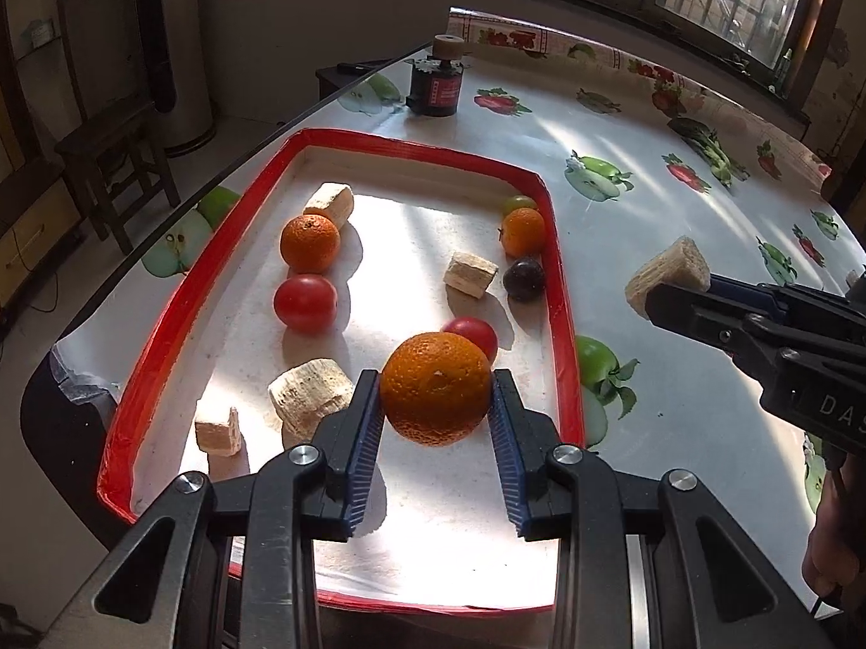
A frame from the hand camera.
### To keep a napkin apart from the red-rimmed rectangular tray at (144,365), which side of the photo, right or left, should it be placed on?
right

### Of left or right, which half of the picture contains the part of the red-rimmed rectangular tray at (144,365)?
left

